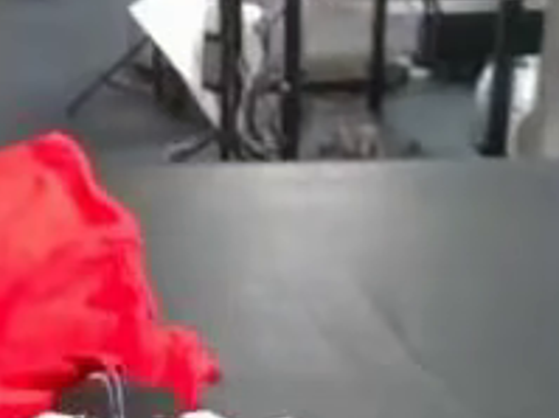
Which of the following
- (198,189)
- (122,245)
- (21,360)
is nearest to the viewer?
(21,360)

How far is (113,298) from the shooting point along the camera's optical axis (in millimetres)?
364

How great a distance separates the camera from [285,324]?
374mm

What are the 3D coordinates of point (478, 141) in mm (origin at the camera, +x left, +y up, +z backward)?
(-586, 208, -3029)

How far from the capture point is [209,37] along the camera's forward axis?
321.7 cm

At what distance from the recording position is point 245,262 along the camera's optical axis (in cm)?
42.1

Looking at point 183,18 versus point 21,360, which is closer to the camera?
point 21,360

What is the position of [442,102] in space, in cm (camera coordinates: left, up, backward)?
(-54.8, 37.7, -344.6)

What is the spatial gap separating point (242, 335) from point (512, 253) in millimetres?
138

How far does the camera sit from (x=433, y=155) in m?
2.96

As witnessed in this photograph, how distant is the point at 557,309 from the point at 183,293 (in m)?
0.15

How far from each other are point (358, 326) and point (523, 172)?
19.5 centimetres

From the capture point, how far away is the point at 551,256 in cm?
43.9

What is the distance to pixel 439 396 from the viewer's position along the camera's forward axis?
33.5cm

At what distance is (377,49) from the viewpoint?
3358 millimetres

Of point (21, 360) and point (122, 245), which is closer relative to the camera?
point (21, 360)

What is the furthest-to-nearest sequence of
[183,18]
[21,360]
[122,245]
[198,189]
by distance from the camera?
[183,18] → [198,189] → [122,245] → [21,360]

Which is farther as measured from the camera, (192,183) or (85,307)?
(192,183)

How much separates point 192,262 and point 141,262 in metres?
0.02

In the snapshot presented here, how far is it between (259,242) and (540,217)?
0.447 feet

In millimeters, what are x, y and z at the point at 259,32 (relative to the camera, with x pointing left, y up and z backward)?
(75, 596, -3169)

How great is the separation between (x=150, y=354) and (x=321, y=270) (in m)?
0.11

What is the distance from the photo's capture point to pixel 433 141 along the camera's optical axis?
3068mm
